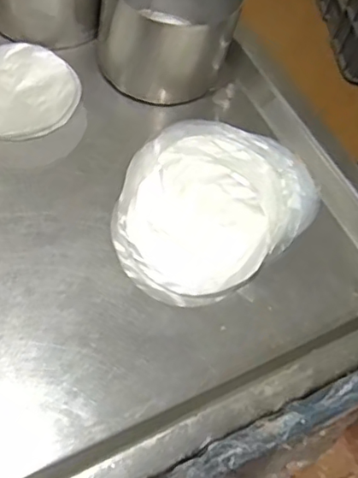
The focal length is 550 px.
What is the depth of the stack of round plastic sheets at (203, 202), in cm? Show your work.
Edges: (136, 285), (280, 143)
Physical size ~ 18.9 cm
Size in pixels = sqrt((280 - 136)**2 + (285 - 143)**2) = 202 px
Depth = focal length * physical size / size in pixels = 550 * 18.9 / 202 = 51.5 cm
